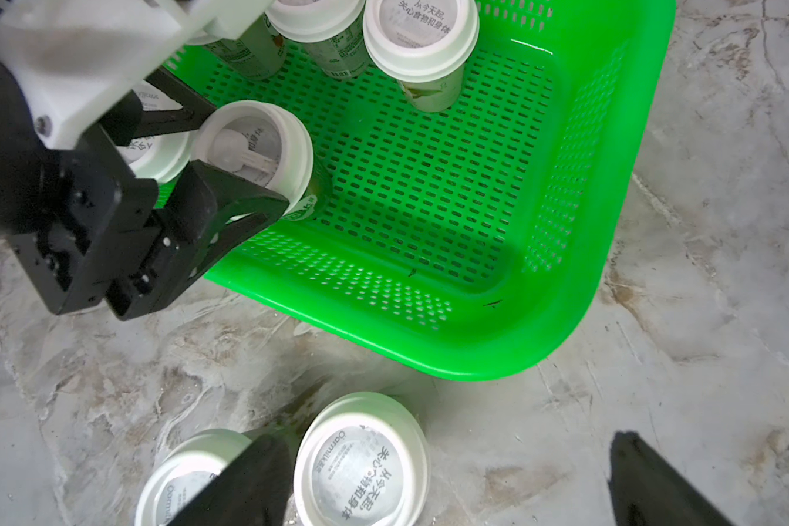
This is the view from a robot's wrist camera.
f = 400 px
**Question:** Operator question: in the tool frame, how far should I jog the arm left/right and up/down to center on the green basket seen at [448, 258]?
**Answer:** 0.003 m left, then 0.060 m down.

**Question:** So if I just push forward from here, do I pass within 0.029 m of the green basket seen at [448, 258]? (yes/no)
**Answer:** No.

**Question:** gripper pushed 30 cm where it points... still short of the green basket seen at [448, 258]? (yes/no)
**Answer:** No.

